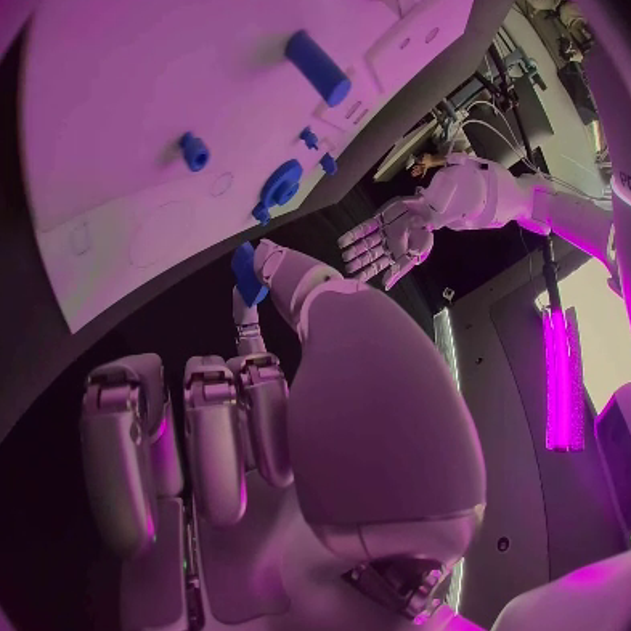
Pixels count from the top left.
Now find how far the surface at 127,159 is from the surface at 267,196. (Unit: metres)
0.181 m.
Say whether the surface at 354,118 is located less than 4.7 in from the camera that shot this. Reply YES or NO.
NO.
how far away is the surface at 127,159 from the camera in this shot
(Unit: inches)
2.7 in.
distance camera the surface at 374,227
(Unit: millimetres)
330 mm.
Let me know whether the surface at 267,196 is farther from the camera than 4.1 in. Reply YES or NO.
YES.
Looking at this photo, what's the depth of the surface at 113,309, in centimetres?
15.2 cm.
